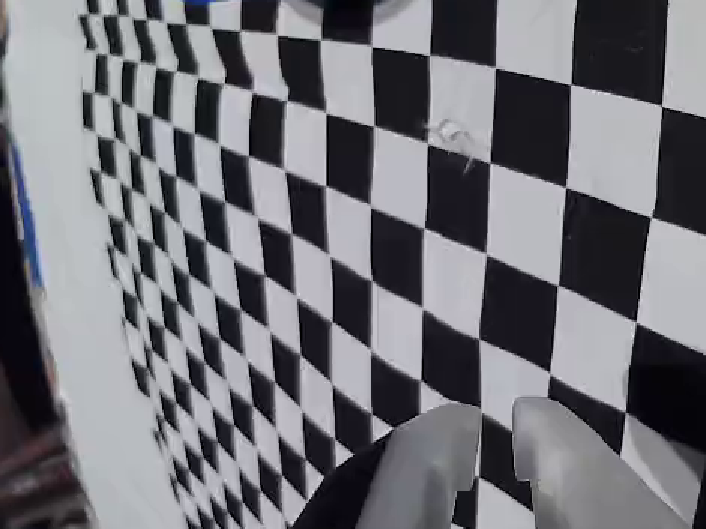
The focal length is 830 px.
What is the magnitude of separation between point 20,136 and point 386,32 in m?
0.441

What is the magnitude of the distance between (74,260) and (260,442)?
0.236 m

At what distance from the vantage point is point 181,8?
0.262 m

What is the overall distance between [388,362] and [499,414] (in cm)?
4.1

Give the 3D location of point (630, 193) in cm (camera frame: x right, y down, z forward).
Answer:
(4.9, -1.3, 13.9)

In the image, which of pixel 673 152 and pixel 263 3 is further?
pixel 263 3

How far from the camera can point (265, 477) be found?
0.315 m

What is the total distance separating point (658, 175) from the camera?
133mm

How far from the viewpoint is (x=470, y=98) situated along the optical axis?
0.167 m

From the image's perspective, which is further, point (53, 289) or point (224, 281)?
point (53, 289)

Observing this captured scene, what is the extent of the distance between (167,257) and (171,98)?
2.91 inches

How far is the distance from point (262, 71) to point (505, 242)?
0.101 meters

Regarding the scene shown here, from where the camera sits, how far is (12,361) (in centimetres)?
82.9

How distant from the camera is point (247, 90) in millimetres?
245

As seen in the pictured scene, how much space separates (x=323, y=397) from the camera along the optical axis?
0.824 feet

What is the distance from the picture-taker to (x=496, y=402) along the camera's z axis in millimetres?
183

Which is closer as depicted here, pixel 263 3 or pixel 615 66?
pixel 615 66

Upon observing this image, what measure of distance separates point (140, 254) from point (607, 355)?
263 millimetres

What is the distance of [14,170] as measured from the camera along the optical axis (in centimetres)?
58.7

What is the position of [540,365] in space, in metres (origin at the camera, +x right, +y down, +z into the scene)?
(0.039, 0.021, 0.169)

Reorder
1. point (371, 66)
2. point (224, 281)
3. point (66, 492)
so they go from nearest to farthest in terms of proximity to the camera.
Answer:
point (371, 66) → point (224, 281) → point (66, 492)

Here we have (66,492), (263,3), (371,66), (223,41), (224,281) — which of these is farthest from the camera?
(66,492)

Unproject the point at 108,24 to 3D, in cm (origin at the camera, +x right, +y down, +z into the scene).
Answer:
(-11.2, -10.7, 33.9)
